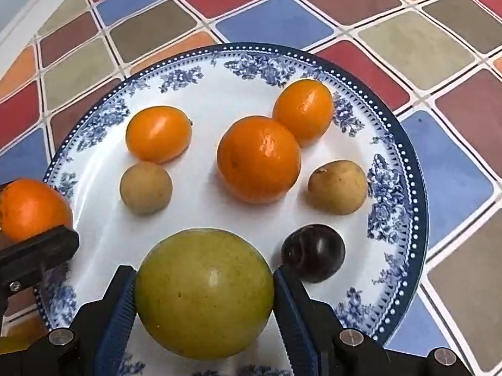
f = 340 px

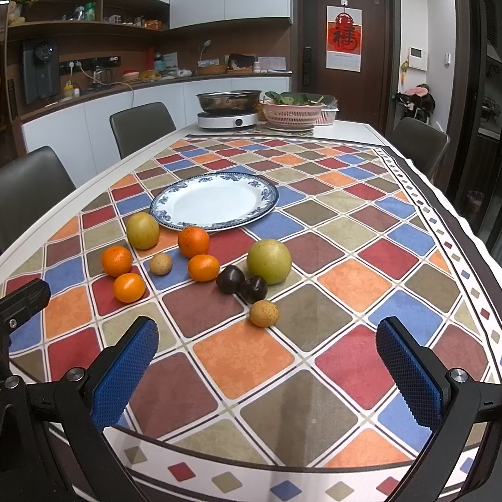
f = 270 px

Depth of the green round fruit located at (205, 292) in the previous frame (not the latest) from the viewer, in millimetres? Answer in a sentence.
Looking through the camera, the green round fruit located at (205, 292) in the previous frame (not the latest) is about 96 millimetres away.
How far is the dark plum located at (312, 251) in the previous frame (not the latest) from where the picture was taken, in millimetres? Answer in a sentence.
The range from the camera to the dark plum located at (312, 251) in the previous frame (not the latest) is 126 millimetres.
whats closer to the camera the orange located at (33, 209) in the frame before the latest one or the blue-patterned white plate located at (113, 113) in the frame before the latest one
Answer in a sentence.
Between the orange located at (33, 209) in the frame before the latest one and the blue-patterned white plate located at (113, 113) in the frame before the latest one, the one closer to the camera is the orange.
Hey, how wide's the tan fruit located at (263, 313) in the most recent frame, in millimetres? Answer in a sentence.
To grasp the tan fruit located at (263, 313) in the most recent frame, the gripper must open about 28 millimetres.
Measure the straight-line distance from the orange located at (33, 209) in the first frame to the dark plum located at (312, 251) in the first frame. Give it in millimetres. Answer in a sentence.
Between the orange located at (33, 209) in the first frame and the dark plum located at (312, 251) in the first frame, the distance is 119 millimetres.
